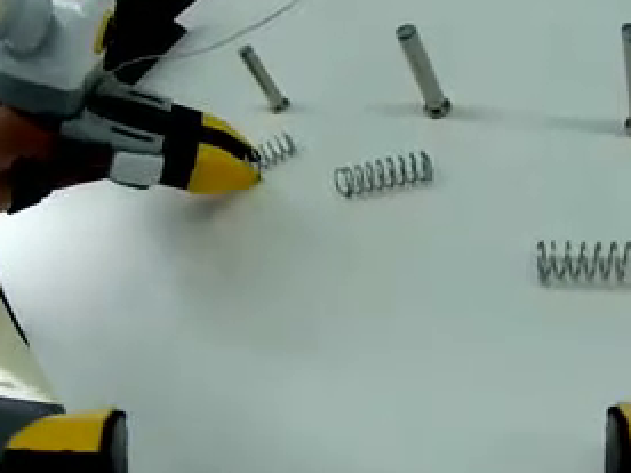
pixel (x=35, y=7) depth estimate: 19.3 cm
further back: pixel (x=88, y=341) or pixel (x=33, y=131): Pixel (x=88, y=341)
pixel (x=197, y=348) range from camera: 24.4 cm
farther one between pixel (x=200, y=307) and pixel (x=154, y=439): Pixel (x=200, y=307)
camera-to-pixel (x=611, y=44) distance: 23.6 cm
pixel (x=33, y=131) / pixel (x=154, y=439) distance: 17.5 cm
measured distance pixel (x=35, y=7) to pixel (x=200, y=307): 18.4 cm
